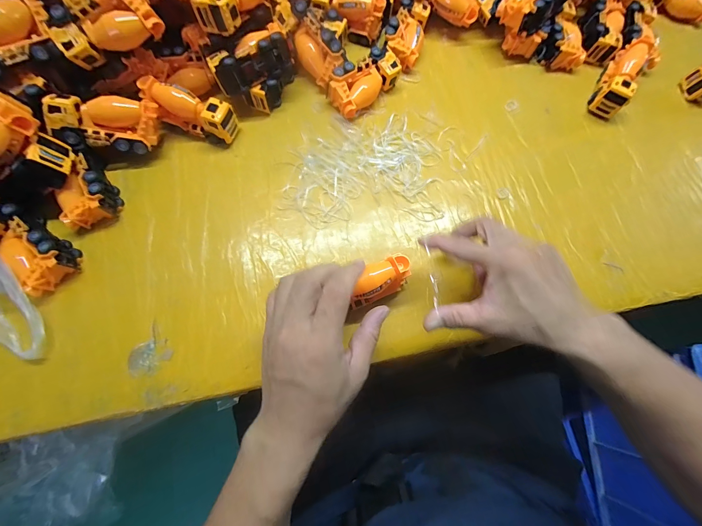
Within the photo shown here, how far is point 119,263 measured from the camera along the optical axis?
13.83 inches

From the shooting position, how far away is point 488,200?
15.70 inches

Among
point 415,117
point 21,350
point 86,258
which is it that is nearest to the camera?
point 21,350

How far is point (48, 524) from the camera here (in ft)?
1.941

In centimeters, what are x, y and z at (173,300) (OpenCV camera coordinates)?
(-19.5, 4.1, 34.2)

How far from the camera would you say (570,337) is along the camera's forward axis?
253 mm

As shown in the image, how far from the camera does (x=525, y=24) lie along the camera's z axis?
42.5 centimetres

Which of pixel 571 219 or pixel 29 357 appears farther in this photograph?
pixel 571 219

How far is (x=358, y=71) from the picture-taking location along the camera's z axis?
0.414m

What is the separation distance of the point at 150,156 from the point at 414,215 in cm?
34.3

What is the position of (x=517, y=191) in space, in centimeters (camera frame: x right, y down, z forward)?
(21.8, -9.4, 40.6)

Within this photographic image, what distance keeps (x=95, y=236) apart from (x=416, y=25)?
0.505m

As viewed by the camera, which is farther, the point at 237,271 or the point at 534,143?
the point at 534,143

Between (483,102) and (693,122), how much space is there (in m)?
0.316

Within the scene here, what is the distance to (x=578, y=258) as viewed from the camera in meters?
0.380

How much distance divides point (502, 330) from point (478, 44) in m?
0.453

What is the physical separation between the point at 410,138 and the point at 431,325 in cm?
26.2

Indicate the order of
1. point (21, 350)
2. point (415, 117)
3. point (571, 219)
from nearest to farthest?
1. point (21, 350)
2. point (571, 219)
3. point (415, 117)

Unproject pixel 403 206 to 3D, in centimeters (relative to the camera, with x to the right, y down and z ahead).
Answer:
(6.6, -7.0, 39.0)

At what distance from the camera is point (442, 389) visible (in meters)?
0.406

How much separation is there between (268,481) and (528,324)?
0.791 feet

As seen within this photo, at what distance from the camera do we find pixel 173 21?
1.347 feet

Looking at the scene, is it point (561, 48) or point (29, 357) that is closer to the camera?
point (29, 357)
